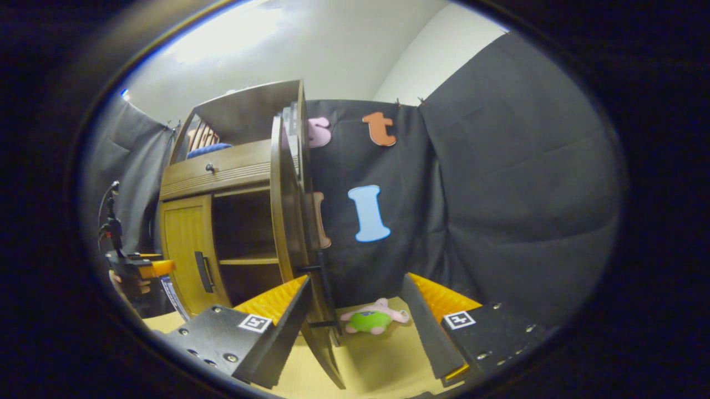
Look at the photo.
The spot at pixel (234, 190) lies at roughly 15.1 inches from the camera.
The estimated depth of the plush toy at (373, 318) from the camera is 16.4 inches.
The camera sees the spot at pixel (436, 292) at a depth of 4.0 inches.
